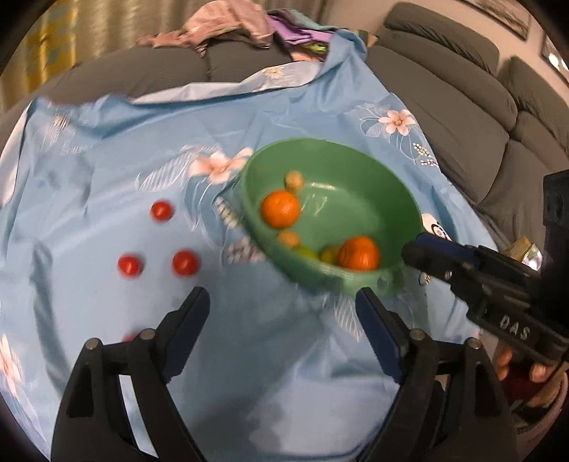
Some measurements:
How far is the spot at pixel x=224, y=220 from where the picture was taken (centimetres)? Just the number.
22.8
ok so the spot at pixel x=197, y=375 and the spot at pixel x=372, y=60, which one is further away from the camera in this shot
spot at pixel x=372, y=60
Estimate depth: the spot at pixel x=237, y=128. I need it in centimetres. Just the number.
39.7
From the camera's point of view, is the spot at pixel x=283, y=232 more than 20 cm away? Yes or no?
yes
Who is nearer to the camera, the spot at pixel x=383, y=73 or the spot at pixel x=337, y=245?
spot at pixel x=337, y=245
